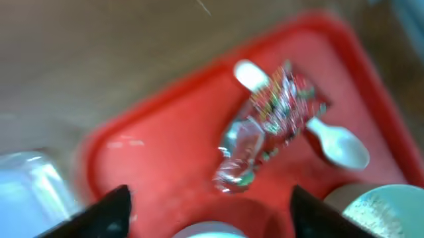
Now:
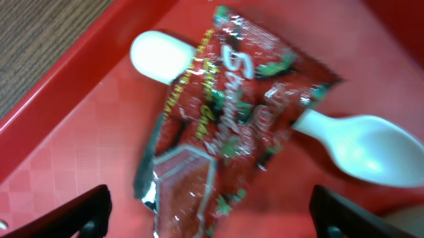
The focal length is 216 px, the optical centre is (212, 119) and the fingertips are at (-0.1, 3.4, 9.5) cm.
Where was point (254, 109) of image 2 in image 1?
[291, 110]
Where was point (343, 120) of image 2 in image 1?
[331, 127]
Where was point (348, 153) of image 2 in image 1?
[330, 145]
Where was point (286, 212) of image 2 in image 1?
[291, 173]
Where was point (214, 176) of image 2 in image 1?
[262, 140]
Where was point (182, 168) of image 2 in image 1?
[249, 132]
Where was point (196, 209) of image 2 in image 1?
[248, 157]
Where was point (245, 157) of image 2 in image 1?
[280, 134]
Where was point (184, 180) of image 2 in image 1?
[248, 139]
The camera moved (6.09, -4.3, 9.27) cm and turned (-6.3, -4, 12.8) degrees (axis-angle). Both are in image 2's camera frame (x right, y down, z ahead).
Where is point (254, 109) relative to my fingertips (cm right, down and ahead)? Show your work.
In image 1: (291, 110)
Lens distortion: small
Corrected for the turn = (291, 110) rotated by (6.3, 4, -12.8) degrees = (303, 66)
Shift in x = 303 - 254 = 49 px
Pixels from centre = 303 - 212 = 91 px
Depth = (focal length * move right - pixels from centre * move ahead) / shift = (216 * 6.09 - 91 * 9.27) / 49 = (1315.44 - 843.57) / 49 = 471.87 / 49 = 9.6 cm
Right of the camera = (x - centre x) * depth / focal length = (254 - 212) * 9.6 / 216 = 1.9 cm
Down from the camera = (y - centre y) * depth / focal length = (109 - 119) * 9.6 / 216 = -0.4 cm
From the fingertips = (right, down, depth) - fingertips = (1.9, -0.4, 9.6) - (-0.1, 3.4, 9.5) = (2.0, -3.8, 0.1) cm
Between the fingers? no
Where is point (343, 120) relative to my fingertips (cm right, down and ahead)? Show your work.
In image 1: (331, 127)
Lens distortion: small
Corrected for the turn = (331, 127) rotated by (6.3, 4, -12.8) degrees = (349, 74)
Shift in y = 74 - 120 = -46 px
Pixels from centre = 74 - 119 = -45 px
Depth = (focal length * move down - pixels from centre * move ahead) / shift = (216 * (-4.3) - (-45) * 9.27) / (-46) = (-928.8 - (-417.15)) / (-46) = -511.65 / (-46) = 11.1 cm
Right of the camera = (x - centre x) * depth / focal length = (343 - 212) * 11.1 / 216 = 6.7 cm
Down from the camera = (y - centre y) * depth / focal length = (120 - 119) * 11.1 / 216 = 0.1 cm
From the fingertips = (right, down, depth) - fingertips = (6.7, 0.1, 11.1) - (-0.1, 3.4, 9.5) = (6.8, -3.3, 1.6) cm
Between the fingers? no
